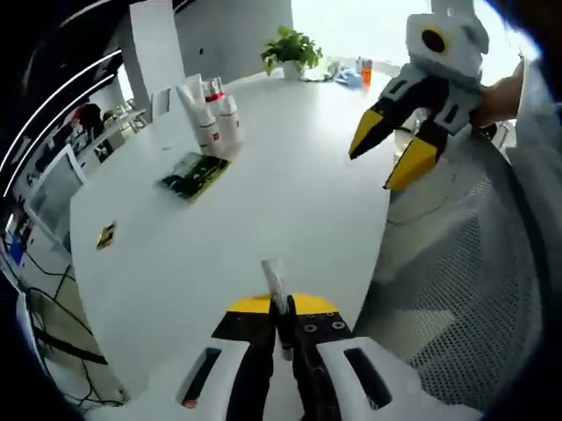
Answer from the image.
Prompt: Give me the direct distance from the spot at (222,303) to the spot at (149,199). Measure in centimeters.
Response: The distance is about 28 cm.

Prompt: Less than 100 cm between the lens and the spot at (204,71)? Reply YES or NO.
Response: NO.

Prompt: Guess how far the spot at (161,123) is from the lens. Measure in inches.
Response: I'd estimate 28 in.

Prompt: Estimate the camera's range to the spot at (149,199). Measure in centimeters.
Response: Approximately 31 cm.

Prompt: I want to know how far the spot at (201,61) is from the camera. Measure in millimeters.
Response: 2070 mm.

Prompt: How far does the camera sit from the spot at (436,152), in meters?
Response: It's roughly 0.09 m from the lens.

